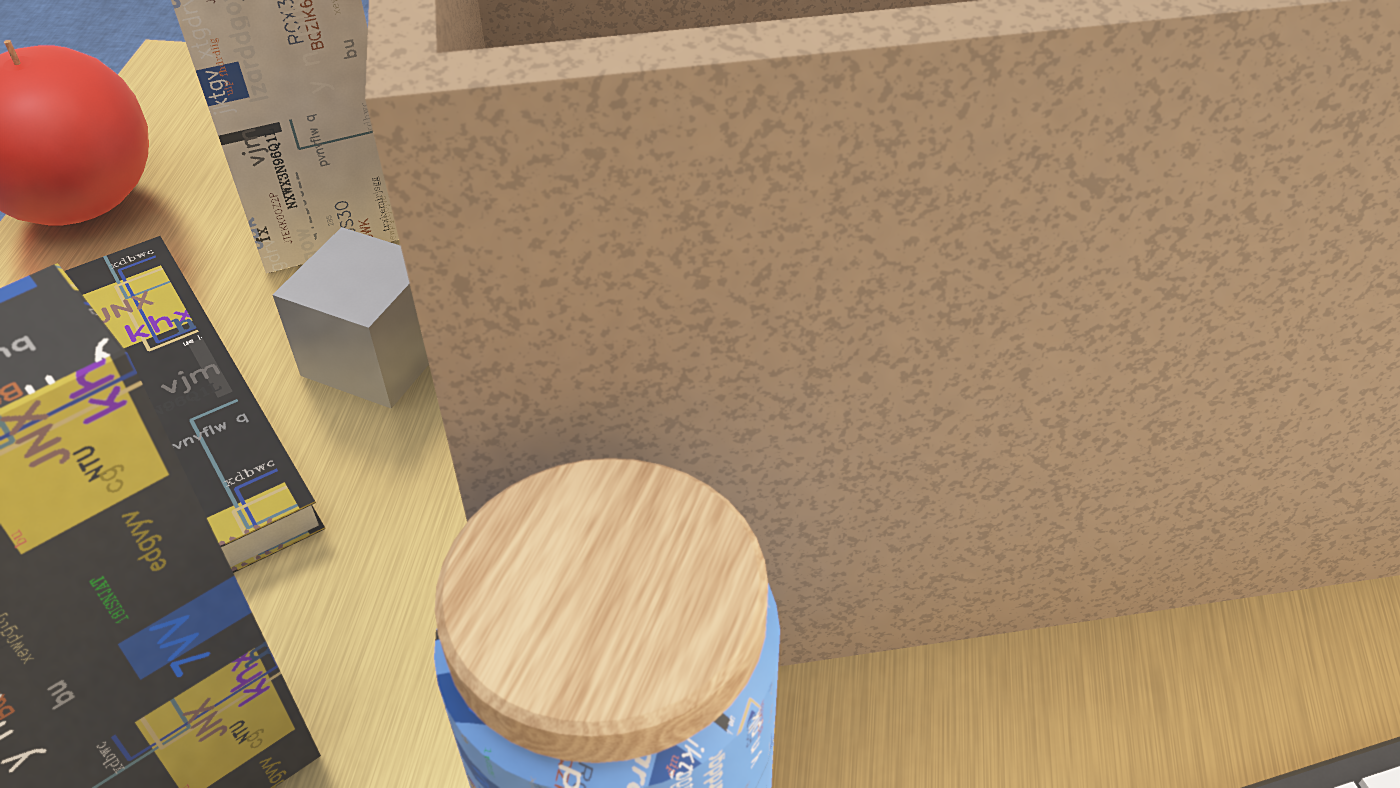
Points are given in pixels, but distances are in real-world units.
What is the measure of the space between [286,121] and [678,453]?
0.259 m

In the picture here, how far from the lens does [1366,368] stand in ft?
1.117

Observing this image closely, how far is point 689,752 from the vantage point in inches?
10.37

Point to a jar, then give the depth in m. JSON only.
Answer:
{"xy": [608, 634], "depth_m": 0.263}

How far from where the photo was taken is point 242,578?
430 millimetres

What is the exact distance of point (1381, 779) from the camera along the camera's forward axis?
14.02 inches

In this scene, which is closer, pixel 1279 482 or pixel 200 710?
pixel 200 710

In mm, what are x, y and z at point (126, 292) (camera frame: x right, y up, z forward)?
(-228, 40, 506)

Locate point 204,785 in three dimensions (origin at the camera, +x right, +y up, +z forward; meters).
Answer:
(-0.138, -0.109, 0.354)

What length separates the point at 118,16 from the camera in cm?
189.3

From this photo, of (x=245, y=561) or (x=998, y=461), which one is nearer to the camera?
(x=998, y=461)

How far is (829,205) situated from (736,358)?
0.047 metres

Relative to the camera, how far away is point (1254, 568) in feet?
1.331

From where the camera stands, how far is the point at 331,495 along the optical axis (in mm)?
454

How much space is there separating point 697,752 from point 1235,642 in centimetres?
22.3

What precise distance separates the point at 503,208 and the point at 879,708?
213mm

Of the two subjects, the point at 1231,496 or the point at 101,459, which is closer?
the point at 101,459

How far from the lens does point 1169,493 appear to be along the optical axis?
0.368 m
